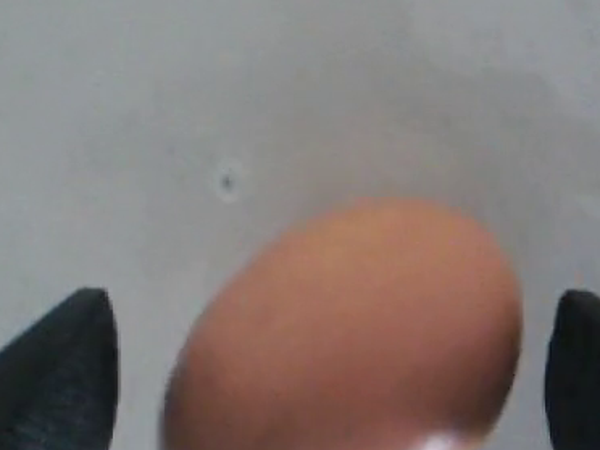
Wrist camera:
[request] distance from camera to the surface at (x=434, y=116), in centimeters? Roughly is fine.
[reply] 14 centimeters.
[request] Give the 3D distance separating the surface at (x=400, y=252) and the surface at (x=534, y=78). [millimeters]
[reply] 45 millimeters.
